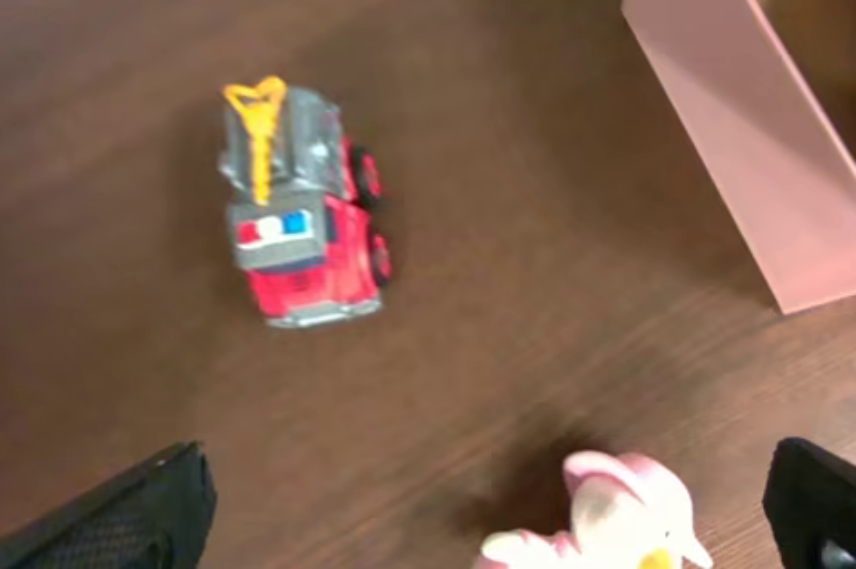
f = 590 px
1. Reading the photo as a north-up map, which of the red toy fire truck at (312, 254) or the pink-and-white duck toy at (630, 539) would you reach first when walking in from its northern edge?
the red toy fire truck
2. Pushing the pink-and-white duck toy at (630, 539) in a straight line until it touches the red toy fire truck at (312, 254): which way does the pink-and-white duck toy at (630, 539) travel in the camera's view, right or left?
left
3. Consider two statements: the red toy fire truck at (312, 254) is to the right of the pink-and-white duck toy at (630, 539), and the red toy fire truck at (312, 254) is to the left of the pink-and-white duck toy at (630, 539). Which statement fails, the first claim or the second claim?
the first claim
